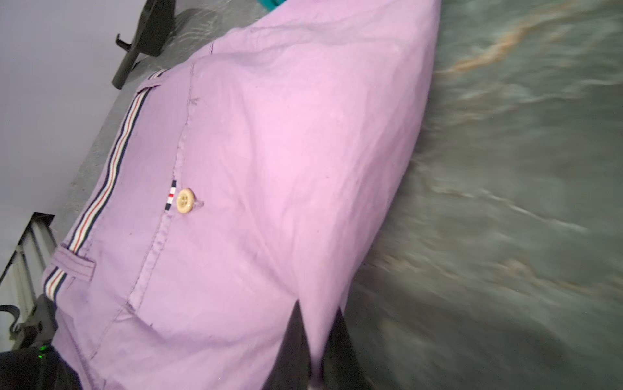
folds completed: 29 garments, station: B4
whether the lilac pants at column 270, row 152 is farther from the viewer than pixel column 110, row 320
Reply YES or NO. Answer: NO
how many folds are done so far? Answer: 29 garments have been folded so far.
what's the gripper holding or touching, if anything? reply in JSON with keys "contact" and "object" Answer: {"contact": true, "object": "lilac fabric"}
Estimate the distance that separates pixel column 127, row 241 and the lilac pants at column 270, row 152. Answer: About 13.3 cm
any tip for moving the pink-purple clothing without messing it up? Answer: Keep a gentle pinch on the fabric and lift slowly so it doesn't bunch up or snag at the button.
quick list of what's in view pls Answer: A lilac garment with a button and striped trim, a grey-green veined surface, dark gripper tips, a bit of something teal at the top, and some dark objects along the left edge.
